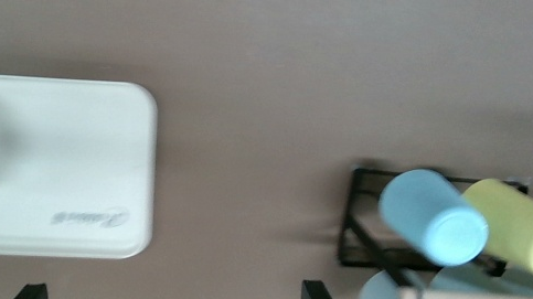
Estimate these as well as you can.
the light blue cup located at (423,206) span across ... 6.7 centimeters
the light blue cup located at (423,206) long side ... 10.6 centimeters
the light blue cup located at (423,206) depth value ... 40.9 centimeters
